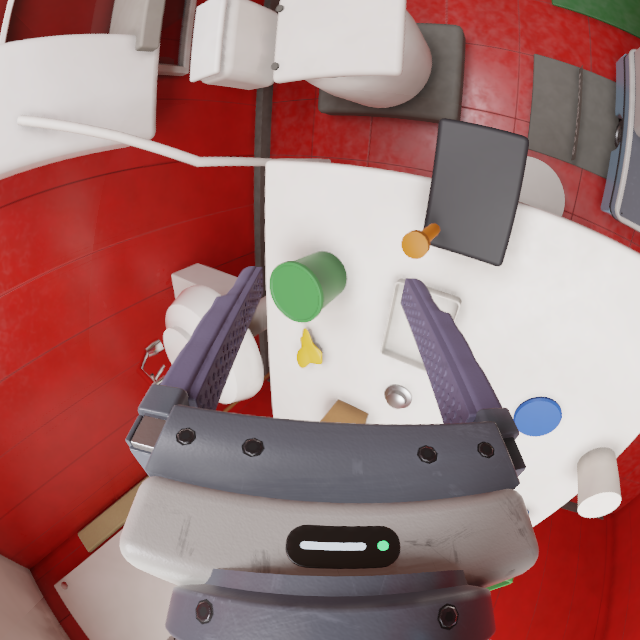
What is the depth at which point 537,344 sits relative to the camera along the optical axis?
0.409m

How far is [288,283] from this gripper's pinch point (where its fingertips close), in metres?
0.353

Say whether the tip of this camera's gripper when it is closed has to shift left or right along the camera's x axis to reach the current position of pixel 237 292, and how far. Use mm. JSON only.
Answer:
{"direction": "left", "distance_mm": 46}

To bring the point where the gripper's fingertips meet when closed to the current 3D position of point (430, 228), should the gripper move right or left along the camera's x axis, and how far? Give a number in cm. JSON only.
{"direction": "right", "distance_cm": 12.1}

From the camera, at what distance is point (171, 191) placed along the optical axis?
1.132 m

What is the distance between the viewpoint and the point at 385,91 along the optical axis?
0.740m

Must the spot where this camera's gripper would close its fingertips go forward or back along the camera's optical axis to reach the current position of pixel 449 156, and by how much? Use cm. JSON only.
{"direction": "forward", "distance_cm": 14.0}

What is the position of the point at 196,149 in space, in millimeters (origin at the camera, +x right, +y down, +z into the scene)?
(-583, -805, 1143)

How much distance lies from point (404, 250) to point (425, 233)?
0.039 m

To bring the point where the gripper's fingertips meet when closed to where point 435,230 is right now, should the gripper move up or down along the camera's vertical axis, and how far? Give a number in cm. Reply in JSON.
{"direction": "up", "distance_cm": 8.7}

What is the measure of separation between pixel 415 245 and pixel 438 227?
0.324ft

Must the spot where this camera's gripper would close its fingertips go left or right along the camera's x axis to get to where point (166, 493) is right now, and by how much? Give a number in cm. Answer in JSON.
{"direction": "left", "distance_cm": 3.6}

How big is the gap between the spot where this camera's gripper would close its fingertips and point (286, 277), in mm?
351

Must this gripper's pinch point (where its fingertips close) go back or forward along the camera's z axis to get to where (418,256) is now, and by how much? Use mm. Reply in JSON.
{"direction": "forward", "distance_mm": 108}

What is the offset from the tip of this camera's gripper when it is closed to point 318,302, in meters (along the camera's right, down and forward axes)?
(-0.010, -0.009, 0.324)

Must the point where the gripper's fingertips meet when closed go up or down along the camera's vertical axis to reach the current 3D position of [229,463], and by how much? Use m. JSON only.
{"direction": "down", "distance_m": 0.049}

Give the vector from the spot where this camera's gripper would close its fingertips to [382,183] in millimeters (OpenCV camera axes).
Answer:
(96, -208, 281)

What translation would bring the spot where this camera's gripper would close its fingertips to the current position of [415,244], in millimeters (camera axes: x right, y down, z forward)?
(85, -53, 101)

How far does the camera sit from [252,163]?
2.652 ft
